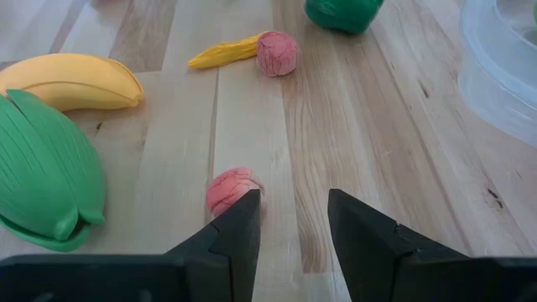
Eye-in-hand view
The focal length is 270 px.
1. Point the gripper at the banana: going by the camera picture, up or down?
up
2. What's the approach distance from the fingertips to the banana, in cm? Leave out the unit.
7
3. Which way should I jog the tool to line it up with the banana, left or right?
left
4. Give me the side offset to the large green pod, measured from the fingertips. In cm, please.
left: 11
